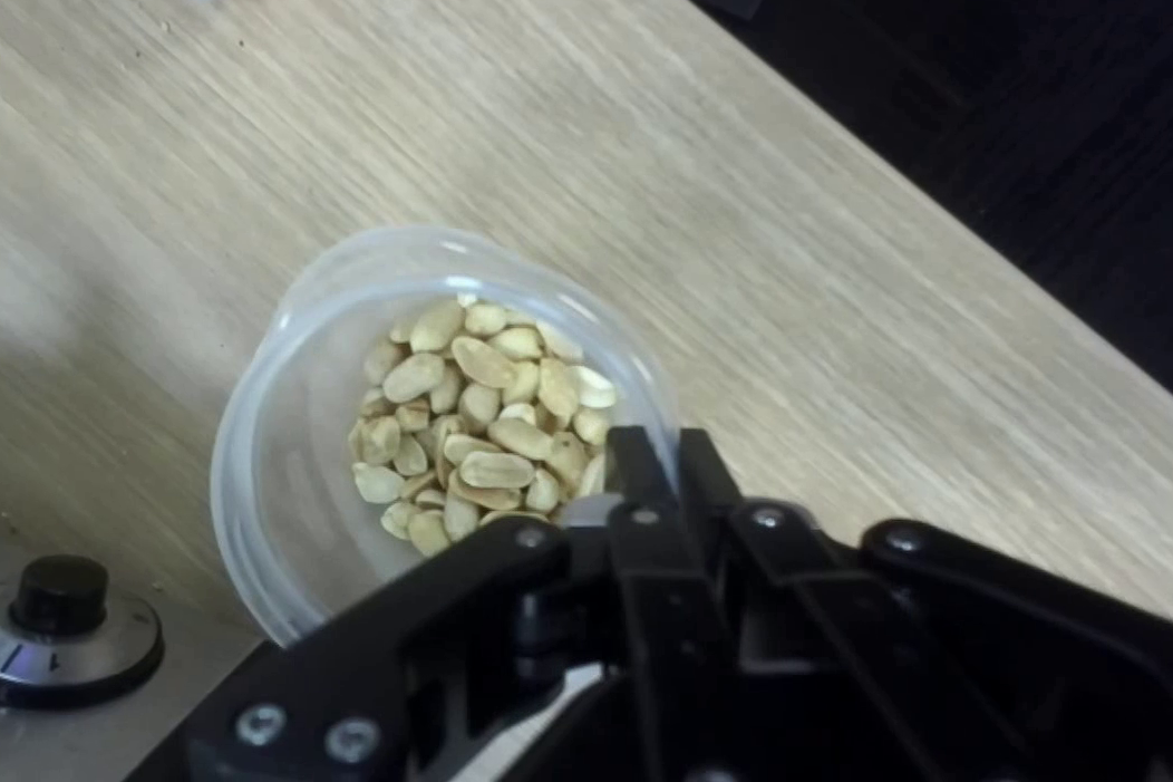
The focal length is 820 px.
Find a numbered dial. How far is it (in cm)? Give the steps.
Pixel: (58, 598)
Edges: (45, 558), (45, 707)
Apparent span = 707 - 558 = 149 px
Actual span: about 3.7 cm
Distance = focal length * actual span / apparent span = 820 * 3.7 / 149 = 20.4 cm
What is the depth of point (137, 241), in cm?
23.7
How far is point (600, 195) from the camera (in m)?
0.211
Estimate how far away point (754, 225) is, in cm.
20.6
